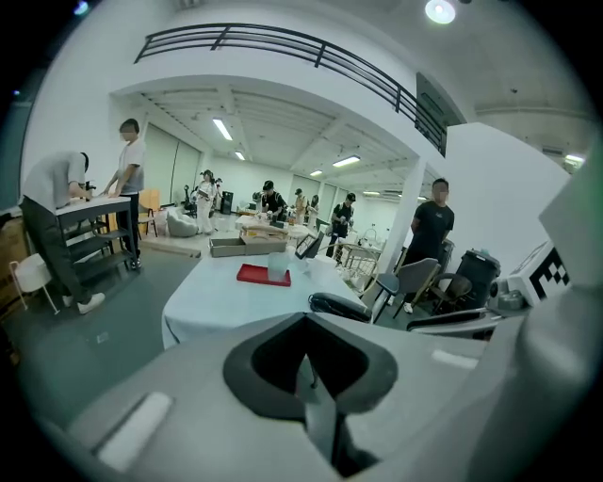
So how far away from us is pixel (220, 200) in this picture (centimetres)? Roughly 497.1 cm from the viewpoint.
What is the distance between the camera and pixel (225, 286) (centimetres)? Around 41.2 cm.
For pixel (340, 273) and pixel (383, 154), whose distance to the camera is larger? It would be pixel (383, 154).
